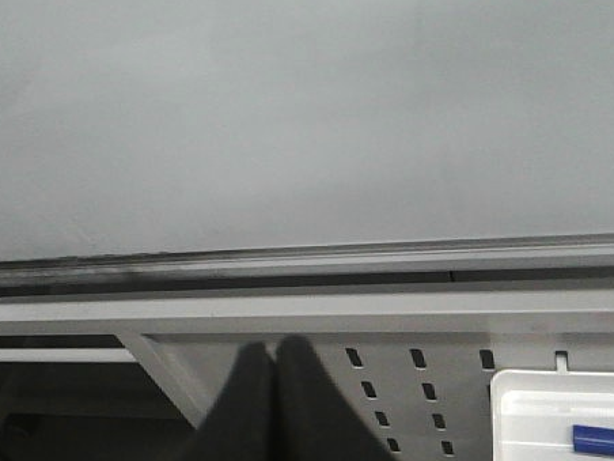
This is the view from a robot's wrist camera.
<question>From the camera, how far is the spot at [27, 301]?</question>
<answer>about 16.8 in</answer>
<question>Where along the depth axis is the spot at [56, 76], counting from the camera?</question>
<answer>about 10.7 in</answer>
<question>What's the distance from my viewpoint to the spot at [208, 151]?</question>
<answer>about 11.4 in</answer>
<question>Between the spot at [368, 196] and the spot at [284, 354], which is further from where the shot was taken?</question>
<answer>the spot at [368, 196]</answer>
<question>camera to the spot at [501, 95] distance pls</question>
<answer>about 9.6 in</answer>
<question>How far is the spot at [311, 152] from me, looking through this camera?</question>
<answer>about 11.0 in</answer>
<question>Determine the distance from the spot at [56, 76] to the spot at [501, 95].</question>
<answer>about 7.0 in</answer>
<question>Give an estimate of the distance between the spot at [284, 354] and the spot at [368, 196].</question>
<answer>about 7.7 in</answer>
